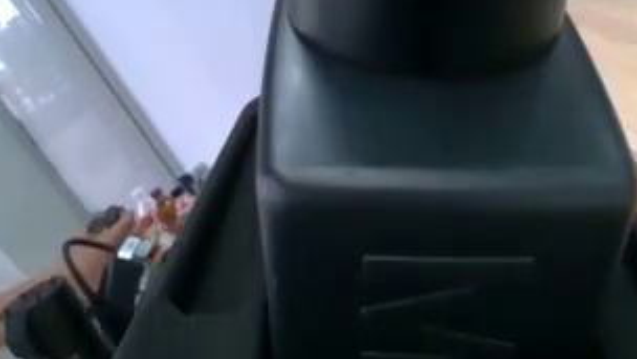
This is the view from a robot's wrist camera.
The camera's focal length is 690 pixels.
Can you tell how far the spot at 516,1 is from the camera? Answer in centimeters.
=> 6.6
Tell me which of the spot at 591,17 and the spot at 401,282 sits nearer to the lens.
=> spot at 401,282
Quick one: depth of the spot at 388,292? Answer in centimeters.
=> 6.8
